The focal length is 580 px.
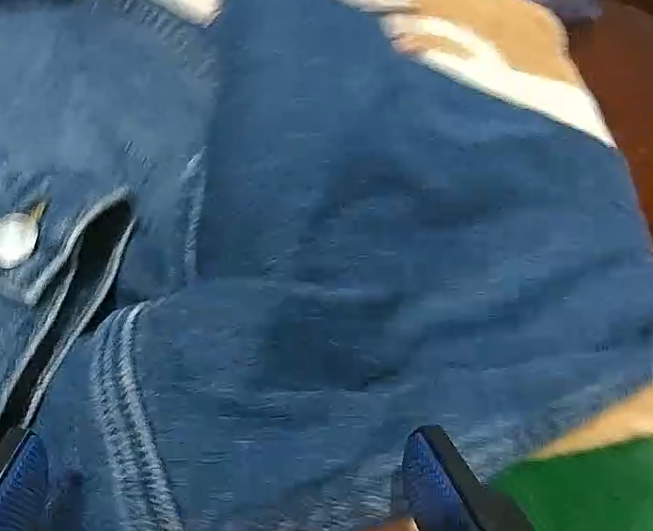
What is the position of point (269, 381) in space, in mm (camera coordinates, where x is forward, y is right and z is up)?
(140, -14, -28)

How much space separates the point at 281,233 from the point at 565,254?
0.441 ft

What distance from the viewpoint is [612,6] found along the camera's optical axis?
148.5cm

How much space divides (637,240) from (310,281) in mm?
200

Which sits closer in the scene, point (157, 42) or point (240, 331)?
point (240, 331)

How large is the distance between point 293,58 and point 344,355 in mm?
90

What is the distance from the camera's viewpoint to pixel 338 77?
0.17 m

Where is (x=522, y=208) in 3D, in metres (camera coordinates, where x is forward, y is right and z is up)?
(0.223, 0.079, 0.023)

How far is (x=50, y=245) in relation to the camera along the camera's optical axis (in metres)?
0.16

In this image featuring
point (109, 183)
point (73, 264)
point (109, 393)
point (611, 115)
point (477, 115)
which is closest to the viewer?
point (109, 393)

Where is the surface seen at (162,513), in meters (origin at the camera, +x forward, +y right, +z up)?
(0.118, -0.035, -0.056)

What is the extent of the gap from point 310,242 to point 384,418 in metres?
0.05

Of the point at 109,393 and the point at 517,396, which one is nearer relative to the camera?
the point at 109,393

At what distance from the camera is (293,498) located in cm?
13.0

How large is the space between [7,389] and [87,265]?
49 mm

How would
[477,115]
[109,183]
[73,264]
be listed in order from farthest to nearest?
[477,115] → [109,183] → [73,264]

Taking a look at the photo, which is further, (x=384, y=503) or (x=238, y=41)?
(x=238, y=41)

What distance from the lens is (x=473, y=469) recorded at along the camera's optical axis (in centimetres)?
15.8

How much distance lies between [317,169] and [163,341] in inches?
2.45

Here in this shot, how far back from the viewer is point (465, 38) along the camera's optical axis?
0.30 meters

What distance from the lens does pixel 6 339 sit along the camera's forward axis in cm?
15.6

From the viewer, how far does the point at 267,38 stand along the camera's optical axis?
0.559 ft

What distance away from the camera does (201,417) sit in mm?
134
